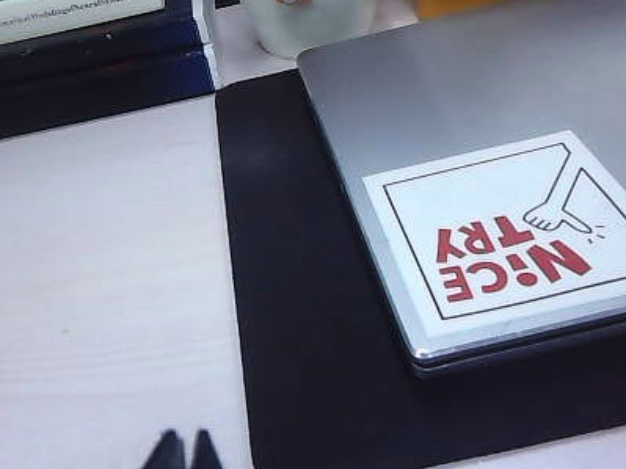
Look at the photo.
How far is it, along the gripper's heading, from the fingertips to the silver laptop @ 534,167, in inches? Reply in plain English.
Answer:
The forward distance from the fingertips along the tool axis to the silver laptop @ 534,167 is 7.3 inches.
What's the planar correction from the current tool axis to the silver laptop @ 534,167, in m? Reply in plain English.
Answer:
In the end effector's frame, pointing the fingers straight at the silver laptop @ 534,167 calls for a shift of 0.116 meters to the right and 0.070 meters down.
